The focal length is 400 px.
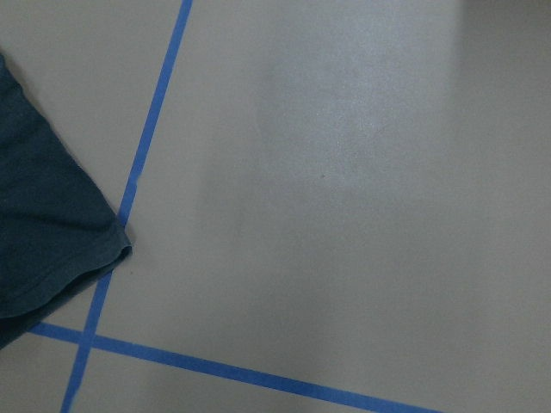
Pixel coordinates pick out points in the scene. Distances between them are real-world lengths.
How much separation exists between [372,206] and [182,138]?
171 mm

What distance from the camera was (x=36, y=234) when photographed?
13.06 inches

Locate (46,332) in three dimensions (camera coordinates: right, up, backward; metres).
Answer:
(-0.183, -0.101, -0.316)

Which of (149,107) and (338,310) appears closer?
(338,310)

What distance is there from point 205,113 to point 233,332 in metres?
0.187

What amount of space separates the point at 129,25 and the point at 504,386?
1.436 ft

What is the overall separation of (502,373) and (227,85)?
319 millimetres

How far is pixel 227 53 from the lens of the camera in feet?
1.185

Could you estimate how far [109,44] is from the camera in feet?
1.211

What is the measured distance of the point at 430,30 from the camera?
357 mm

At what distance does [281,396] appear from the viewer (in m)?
0.298

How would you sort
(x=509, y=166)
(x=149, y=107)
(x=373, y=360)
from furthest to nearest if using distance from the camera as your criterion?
(x=149, y=107) > (x=509, y=166) > (x=373, y=360)

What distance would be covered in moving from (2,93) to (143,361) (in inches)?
10.57

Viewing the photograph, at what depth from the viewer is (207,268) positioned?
1.053 feet

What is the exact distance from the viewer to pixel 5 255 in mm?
329

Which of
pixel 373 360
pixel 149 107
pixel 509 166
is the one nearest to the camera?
pixel 373 360

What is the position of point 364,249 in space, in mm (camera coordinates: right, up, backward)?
(70, -35, -318)

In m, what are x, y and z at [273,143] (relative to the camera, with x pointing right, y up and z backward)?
(-0.003, 0.053, -0.341)

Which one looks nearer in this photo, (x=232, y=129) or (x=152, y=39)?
(x=232, y=129)

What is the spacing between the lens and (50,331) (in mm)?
316

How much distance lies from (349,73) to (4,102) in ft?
1.012

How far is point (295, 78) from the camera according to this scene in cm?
35.3

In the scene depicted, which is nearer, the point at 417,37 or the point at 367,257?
the point at 367,257
